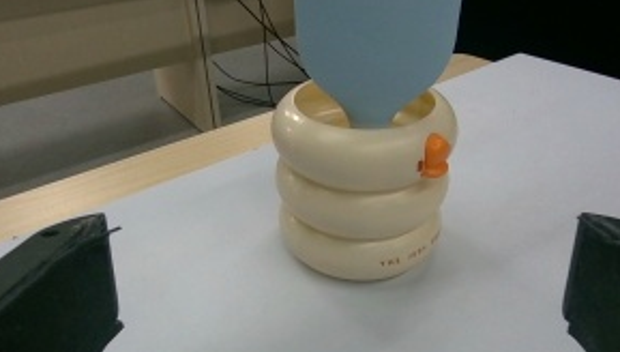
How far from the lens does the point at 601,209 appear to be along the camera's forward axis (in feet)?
1.129

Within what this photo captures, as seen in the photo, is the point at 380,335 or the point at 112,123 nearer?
the point at 380,335

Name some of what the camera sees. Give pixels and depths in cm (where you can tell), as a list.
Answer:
- cream ring-stacked ceramic holder (363,183)
- small orange duck-shaped tag (432,155): 23.1 cm

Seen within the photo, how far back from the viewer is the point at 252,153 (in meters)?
0.421

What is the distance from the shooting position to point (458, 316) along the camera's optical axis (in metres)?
0.259

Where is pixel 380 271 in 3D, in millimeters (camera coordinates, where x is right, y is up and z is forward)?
(40, -54, 261)

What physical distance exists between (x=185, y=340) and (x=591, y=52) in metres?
1.147

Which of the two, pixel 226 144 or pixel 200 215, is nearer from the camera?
pixel 200 215

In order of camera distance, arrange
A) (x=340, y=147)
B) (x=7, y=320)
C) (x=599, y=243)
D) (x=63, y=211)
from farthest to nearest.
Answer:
(x=63, y=211)
(x=340, y=147)
(x=599, y=243)
(x=7, y=320)

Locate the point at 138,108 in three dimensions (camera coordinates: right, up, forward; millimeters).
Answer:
(-835, 327, 2252)

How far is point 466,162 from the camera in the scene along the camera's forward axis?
1.324 feet

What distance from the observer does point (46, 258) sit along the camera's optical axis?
7.1cm

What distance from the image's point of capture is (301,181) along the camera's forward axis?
0.254 meters

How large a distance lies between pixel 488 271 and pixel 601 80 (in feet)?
1.328

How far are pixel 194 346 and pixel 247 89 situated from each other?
2166 mm

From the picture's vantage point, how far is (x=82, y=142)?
6.441ft

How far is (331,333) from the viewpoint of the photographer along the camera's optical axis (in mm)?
249

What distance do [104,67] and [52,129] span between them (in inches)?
27.36
